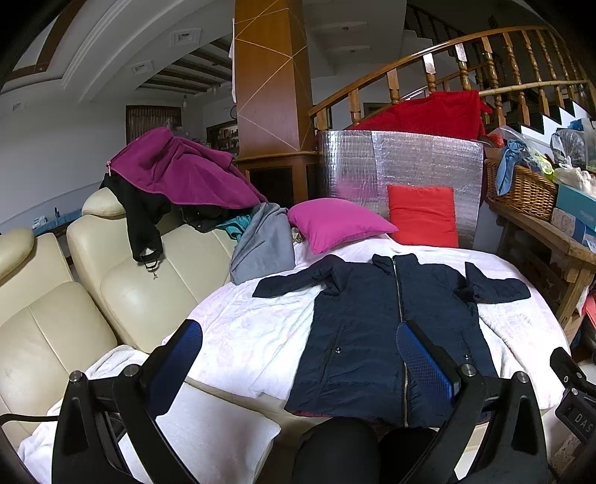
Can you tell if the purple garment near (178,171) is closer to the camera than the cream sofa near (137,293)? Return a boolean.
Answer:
False
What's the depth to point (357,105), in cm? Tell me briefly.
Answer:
Looking through the camera, point (357,105) is about 115.9 centimetres away.
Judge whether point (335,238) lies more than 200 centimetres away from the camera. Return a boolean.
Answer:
False
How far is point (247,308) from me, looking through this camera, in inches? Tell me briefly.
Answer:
Point (247,308) is at a depth of 27.0 inches.
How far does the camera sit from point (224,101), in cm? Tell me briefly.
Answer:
The range from the camera to point (224,101) is 426.5 centimetres.
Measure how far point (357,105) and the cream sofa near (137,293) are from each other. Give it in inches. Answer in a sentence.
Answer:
Taking depth into account, point (357,105) and the cream sofa near (137,293) are 58.0 inches apart.
